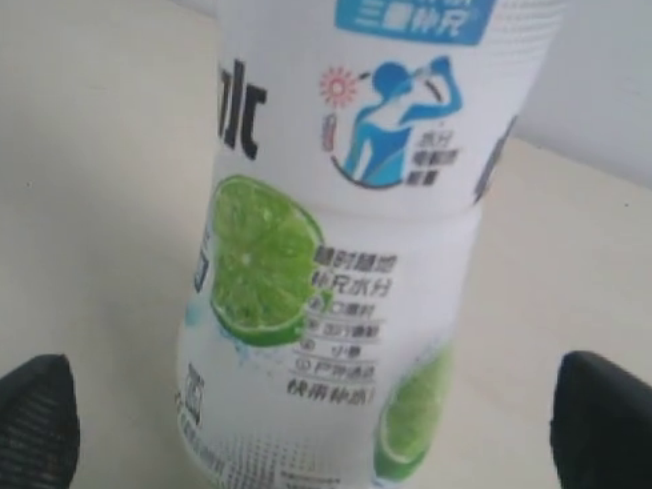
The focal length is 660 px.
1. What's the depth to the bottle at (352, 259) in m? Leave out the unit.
0.122
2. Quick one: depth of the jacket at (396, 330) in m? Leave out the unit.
not in view
